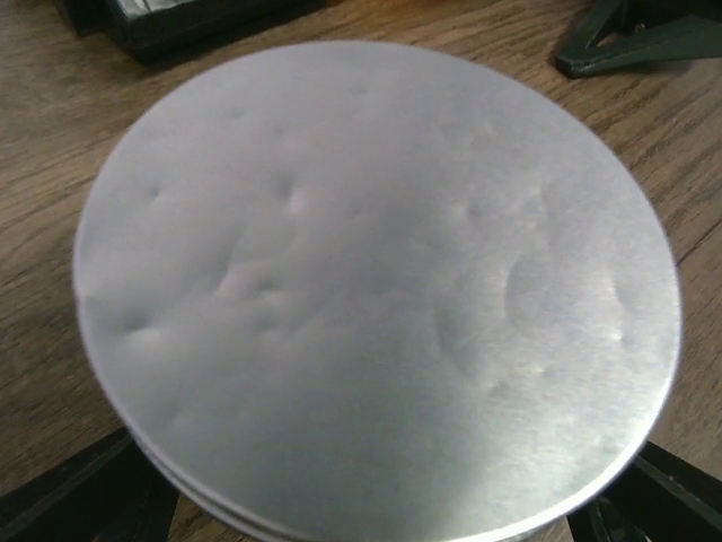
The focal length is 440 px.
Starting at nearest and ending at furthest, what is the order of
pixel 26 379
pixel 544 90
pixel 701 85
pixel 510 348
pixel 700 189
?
1. pixel 510 348
2. pixel 26 379
3. pixel 700 189
4. pixel 544 90
5. pixel 701 85

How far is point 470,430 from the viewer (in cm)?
4.8

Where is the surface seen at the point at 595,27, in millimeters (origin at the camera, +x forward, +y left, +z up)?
(216, -113, 122)

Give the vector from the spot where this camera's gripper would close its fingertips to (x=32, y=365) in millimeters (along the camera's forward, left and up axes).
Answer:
(14, 84, 12)

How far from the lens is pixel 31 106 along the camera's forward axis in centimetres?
15.5

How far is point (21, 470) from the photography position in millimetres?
97

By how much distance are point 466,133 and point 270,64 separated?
0.116ft

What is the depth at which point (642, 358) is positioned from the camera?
0.053m

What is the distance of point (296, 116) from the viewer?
0.227ft

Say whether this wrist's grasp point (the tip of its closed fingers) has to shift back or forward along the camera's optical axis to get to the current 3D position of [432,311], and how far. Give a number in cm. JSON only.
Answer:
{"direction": "back", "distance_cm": 4.0}

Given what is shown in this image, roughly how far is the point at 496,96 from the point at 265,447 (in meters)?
0.066

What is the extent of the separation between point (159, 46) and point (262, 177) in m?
0.147

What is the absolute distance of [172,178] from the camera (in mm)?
60

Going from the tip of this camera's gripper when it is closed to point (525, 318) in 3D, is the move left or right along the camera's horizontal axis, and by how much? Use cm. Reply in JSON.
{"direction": "right", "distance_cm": 1.9}

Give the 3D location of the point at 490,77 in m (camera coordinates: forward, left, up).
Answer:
(0.078, -0.022, 0.035)

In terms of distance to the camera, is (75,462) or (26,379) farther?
(26,379)

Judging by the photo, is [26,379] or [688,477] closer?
[688,477]

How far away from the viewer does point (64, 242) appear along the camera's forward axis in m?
0.128

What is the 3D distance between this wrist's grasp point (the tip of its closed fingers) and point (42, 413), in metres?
0.078

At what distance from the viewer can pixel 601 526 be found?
79mm

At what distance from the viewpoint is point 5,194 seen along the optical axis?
134mm

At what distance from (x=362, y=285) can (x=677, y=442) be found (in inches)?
4.62

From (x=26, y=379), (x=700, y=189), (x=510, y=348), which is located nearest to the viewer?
(x=510, y=348)

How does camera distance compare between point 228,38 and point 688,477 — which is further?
point 228,38

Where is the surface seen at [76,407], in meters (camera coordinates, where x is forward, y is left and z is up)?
(0.105, 0.070, -0.032)

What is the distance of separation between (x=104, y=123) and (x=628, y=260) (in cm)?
16.8
